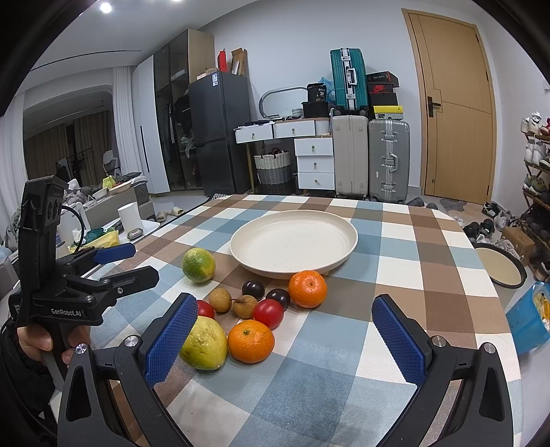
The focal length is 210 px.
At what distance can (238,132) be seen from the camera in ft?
6.757

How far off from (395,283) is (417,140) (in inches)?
87.70

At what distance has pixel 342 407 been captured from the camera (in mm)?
120

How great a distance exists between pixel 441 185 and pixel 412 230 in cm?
216.7

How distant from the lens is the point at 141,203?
5.480 feet

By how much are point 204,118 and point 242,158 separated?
2.339 feet

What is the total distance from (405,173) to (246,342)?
5.966 feet

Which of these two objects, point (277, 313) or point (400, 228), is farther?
point (400, 228)

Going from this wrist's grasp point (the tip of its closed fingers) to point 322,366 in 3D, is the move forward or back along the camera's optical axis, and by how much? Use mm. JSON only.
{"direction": "forward", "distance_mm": 30}

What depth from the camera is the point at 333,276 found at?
27.0 cm

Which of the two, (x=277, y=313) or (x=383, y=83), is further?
(x=383, y=83)

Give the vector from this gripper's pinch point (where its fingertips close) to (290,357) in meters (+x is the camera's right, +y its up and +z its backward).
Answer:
(0.004, -0.074, -0.042)

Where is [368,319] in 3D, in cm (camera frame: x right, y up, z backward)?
(8.8, -8.7, -19.9)

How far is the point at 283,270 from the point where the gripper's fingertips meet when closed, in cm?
16.0

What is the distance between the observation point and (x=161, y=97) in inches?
87.80

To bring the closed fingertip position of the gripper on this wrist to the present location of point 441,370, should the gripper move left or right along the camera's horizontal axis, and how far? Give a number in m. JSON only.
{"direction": "right", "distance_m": 0.050}

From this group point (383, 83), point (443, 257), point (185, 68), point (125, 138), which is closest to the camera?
point (443, 257)

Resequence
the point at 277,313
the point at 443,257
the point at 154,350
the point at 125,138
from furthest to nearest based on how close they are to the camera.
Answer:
the point at 125,138
the point at 443,257
the point at 277,313
the point at 154,350

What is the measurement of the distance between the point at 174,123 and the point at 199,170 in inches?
33.94

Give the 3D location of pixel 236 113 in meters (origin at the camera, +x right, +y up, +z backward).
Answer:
(-0.579, 1.466, -2.147)

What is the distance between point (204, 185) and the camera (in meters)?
2.581

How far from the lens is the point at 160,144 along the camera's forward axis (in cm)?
262.8

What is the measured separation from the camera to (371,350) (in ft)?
0.541

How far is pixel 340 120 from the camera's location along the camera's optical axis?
5.193 feet

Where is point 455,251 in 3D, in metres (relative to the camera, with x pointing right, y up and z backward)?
(0.294, -0.025, -0.274)

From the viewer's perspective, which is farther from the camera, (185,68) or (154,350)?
(185,68)

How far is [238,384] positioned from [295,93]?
267.3 cm
